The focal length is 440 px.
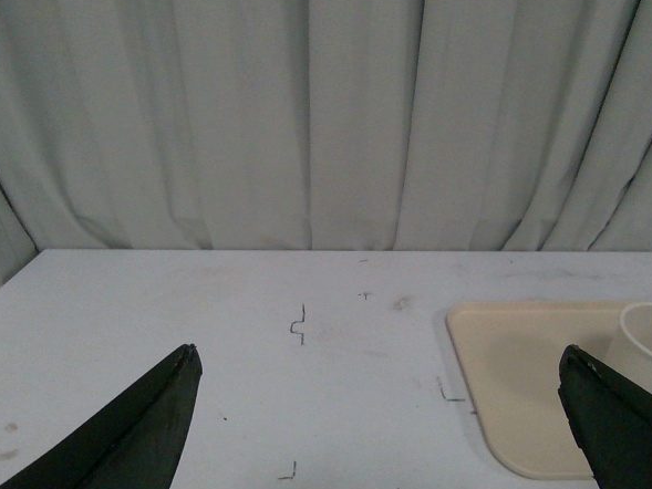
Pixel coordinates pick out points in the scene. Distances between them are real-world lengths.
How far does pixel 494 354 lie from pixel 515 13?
34.9cm

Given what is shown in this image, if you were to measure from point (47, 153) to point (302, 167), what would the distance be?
1.016 ft

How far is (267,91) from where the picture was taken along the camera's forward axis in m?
0.489

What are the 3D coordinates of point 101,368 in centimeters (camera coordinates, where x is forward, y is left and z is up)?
(43.7, 22.4, -12.4)

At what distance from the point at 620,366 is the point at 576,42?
0.335 m

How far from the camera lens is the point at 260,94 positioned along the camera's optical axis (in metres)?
0.490

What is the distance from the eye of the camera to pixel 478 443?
1.181 feet

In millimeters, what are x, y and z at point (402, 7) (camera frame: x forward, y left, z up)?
(441, -76, 236)

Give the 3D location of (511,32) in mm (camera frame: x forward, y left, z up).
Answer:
(456, -192, 219)

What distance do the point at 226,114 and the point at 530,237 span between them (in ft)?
1.438

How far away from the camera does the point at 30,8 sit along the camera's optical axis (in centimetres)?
45.1

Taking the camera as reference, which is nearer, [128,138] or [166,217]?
[128,138]

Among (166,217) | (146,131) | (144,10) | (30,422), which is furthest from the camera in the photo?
(166,217)

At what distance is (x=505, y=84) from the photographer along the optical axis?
0.490m

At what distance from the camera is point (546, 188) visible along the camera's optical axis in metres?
0.562

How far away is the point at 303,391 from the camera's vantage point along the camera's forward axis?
41.1 cm

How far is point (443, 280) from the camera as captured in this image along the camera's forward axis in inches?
22.60

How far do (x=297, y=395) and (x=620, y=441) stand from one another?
35.3 centimetres

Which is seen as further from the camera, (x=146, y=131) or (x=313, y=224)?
(x=313, y=224)

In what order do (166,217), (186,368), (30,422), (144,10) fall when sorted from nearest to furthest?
(186,368) < (30,422) < (144,10) < (166,217)

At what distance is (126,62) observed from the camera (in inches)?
18.40

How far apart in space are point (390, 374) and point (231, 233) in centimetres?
29.8
